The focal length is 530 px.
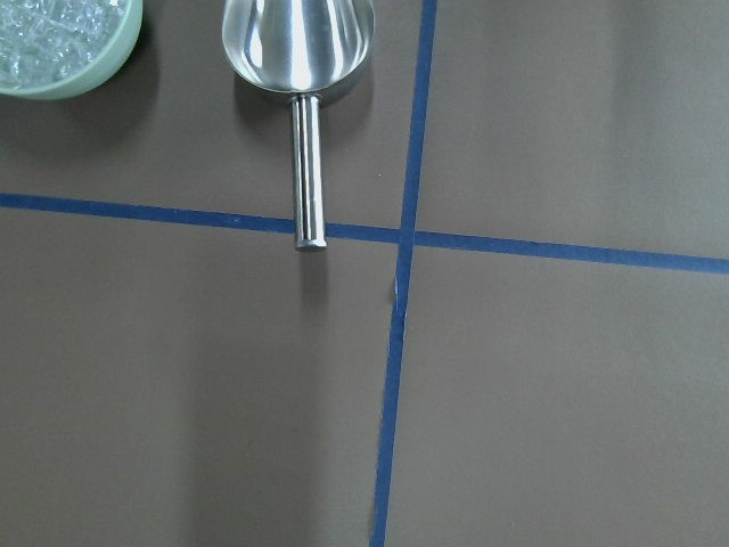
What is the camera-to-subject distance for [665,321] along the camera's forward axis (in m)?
0.359

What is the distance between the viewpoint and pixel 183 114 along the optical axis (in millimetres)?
371

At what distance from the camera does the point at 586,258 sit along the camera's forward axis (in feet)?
1.186

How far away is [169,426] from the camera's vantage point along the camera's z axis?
0.362 meters

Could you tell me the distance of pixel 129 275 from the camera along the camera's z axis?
367 millimetres

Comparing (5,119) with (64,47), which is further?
(5,119)

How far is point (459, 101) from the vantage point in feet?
1.205

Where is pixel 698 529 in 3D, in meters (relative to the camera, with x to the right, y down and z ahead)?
(0.224, 0.174, 0.353)

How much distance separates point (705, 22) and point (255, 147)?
0.327 m

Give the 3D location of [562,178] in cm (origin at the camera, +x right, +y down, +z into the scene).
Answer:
(13.6, -6.5, 36.4)

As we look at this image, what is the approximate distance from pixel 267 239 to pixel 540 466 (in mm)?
242

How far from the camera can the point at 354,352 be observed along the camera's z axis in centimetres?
36.2

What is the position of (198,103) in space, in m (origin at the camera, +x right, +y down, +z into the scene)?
(-0.118, -0.119, 0.371)

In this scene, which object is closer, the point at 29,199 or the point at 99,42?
the point at 99,42

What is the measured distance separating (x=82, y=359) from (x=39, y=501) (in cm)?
10.2

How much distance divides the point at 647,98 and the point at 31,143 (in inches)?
17.07

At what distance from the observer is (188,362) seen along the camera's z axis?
0.364 meters

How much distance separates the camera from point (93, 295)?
14.43 inches

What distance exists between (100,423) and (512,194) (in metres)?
0.325

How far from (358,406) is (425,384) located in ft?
0.158
